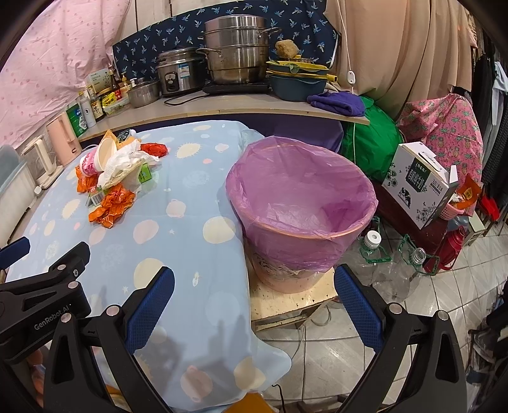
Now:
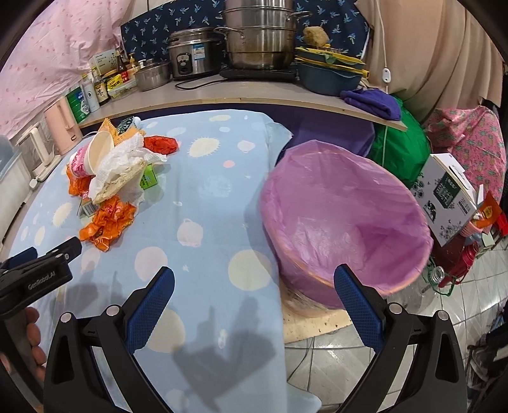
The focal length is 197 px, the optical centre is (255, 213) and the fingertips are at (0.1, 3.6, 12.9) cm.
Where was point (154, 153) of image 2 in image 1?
[149, 155]
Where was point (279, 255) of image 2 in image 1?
[239, 216]
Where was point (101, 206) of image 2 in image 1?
[108, 192]
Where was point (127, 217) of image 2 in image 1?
[128, 200]
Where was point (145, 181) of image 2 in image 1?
[142, 176]
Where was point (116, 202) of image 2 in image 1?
[120, 188]
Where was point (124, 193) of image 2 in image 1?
[126, 184]
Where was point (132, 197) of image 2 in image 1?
[132, 187]
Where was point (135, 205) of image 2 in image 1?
[134, 193]
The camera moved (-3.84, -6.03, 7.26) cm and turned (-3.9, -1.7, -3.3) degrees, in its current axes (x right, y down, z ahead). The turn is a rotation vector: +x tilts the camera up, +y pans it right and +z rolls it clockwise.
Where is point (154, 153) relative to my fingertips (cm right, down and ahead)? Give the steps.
Match in image 1: (149, 155)
Lens distortion: too large to triangulate
Estimated depth: about 27.5 cm
Right of the camera: about -16.2 cm
Down from the camera: about -9.6 cm
Offset = (right, down, depth) - fingertips = (-16.2, -9.6, 27.5) - (0.1, 3.6, 12.9) = (-16.3, -13.2, 14.6) cm
Between the fingers? no
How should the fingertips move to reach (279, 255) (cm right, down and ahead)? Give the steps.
Match in image 1: (239, 216)
Lens distortion: small
With the camera's turn undone = (239, 216) rotated by (3.9, 1.7, 3.3) degrees = (245, 202)
Parallax in y = 202 - 255 = -53 px
Pixels from centre = 202 - 213 = -11 px
Depth = (focal length * move down - pixels from centre * move ahead) / parallax = (197 * (-6.03) - (-11) * 7.26) / (-53) = (-1187.91 - (-79.86)) / (-53) = -1108.05 / (-53) = 20.9 cm
Right of the camera: about 2.6 cm
Down from the camera: about 4.6 cm
Offset = (right, down, depth) - fingertips = (2.6, 4.6, 20.9) - (0.1, 3.6, 12.9) = (2.5, 1.0, 8.0) cm
Between the fingers? no
